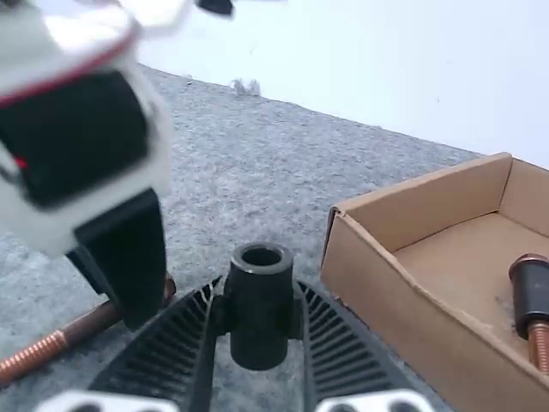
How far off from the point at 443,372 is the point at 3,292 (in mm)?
181

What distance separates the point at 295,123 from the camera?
1.317ft

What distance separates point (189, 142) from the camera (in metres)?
0.332

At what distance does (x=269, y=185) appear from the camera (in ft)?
0.899

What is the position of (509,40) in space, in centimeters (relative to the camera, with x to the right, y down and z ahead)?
(18.8, -13.8, 32.1)

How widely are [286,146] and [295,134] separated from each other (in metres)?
0.035

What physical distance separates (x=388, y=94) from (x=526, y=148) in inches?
5.31

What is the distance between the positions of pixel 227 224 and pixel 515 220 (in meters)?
0.184

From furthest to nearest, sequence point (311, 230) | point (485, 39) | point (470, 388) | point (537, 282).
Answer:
1. point (485, 39)
2. point (311, 230)
3. point (537, 282)
4. point (470, 388)

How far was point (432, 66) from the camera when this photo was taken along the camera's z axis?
36.1 centimetres

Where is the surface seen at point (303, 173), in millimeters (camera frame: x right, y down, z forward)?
(15, -25, 296)

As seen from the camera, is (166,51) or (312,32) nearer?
(312,32)

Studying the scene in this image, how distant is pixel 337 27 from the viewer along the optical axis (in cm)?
39.6

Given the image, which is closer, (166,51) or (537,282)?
(537,282)

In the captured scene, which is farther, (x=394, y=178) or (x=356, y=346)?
(x=394, y=178)

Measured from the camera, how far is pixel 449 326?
0.406 feet

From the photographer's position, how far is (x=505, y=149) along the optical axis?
0.356m

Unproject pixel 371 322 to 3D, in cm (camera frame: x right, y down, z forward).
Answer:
(3.6, 4.8, 16.0)

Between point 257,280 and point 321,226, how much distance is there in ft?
0.451

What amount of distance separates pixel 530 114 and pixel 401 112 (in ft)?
0.368

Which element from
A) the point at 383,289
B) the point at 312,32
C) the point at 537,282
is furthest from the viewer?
the point at 312,32

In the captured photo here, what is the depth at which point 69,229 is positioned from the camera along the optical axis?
0.089 meters

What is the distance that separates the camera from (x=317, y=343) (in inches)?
3.58
